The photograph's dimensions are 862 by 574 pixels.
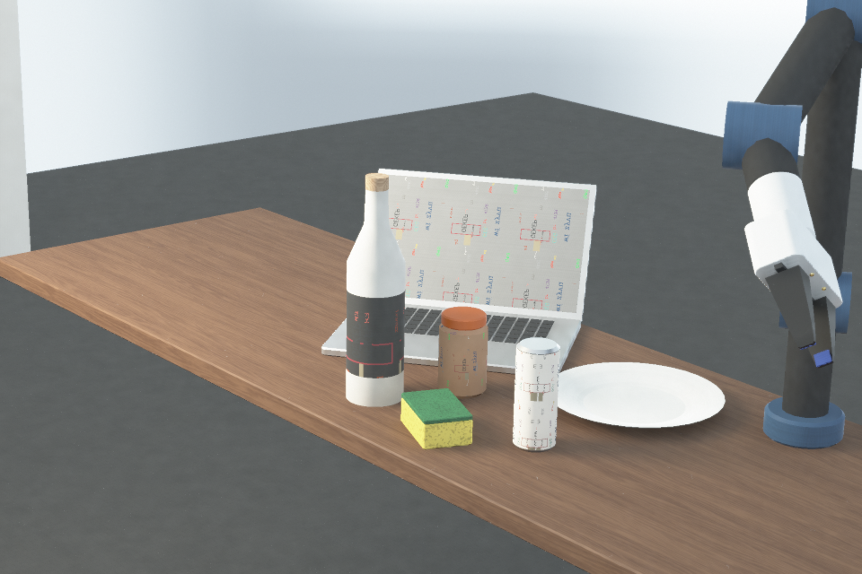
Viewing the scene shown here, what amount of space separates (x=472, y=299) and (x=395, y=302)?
400mm

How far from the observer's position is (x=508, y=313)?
102.37 inches

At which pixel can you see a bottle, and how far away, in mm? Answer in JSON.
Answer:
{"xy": [375, 306], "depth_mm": 2221}

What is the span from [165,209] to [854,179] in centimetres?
280.3

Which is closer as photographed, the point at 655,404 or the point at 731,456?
the point at 731,456

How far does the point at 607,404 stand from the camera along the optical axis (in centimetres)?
227.9

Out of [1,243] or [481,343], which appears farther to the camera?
[1,243]

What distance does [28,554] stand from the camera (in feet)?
12.36

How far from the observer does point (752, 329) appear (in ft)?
17.37

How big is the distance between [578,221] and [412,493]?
163.5 cm

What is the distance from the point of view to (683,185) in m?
6.97

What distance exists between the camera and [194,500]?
13.273 ft

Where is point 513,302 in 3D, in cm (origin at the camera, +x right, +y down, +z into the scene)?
(12.3, 2.4, 260.2)

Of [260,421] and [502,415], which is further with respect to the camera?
[260,421]

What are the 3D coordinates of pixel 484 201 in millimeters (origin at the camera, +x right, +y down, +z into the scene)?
(81, -130, 2639)

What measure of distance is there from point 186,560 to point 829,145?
2.11 meters

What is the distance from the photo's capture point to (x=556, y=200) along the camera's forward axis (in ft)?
8.59

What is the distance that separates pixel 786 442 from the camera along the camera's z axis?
216.2cm

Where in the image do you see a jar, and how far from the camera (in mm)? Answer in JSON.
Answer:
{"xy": [462, 352], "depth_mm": 2271}
